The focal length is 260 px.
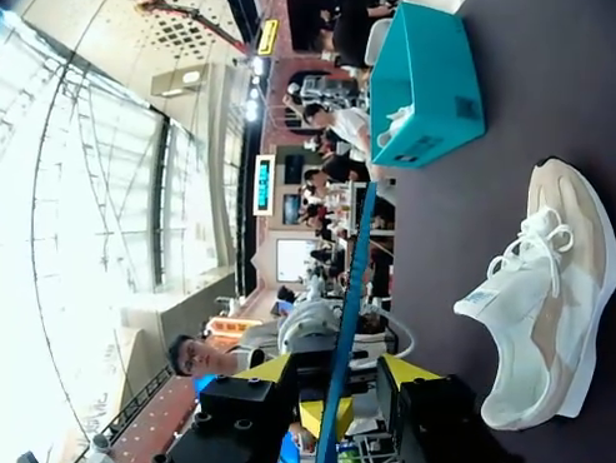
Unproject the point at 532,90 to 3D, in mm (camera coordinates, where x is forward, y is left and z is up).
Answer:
(222, -296, 210)

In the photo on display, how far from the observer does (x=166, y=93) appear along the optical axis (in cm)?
540.9

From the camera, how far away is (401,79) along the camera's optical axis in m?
0.687

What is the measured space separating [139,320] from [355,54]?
6.039 m

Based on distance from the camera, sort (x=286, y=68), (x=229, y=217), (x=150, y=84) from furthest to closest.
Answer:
(x=229, y=217) → (x=286, y=68) → (x=150, y=84)

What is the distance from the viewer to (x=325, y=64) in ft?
19.363

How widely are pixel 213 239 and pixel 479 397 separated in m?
7.586

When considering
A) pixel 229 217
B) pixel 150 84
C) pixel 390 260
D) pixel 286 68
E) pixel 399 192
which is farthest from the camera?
pixel 229 217

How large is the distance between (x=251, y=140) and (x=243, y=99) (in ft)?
4.200

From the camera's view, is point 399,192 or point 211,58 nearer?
point 399,192

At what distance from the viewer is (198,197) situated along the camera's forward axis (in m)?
6.708

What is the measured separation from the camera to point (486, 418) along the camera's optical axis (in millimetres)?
157

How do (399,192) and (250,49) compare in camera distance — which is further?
(250,49)

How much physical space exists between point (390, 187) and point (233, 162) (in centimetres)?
600.9

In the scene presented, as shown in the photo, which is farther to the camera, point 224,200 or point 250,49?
point 224,200

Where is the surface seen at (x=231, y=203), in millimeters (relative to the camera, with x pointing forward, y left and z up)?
(7509, 2247, 850)

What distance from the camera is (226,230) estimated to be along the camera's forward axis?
7.341 metres

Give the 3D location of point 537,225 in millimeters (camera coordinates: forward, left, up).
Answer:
(166, -200, 11)

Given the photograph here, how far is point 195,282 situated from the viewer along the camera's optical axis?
658.1 centimetres

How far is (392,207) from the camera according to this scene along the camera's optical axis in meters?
2.746

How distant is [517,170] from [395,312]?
0.731 metres

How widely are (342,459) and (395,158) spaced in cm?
209.7

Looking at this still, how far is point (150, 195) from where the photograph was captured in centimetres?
558.2
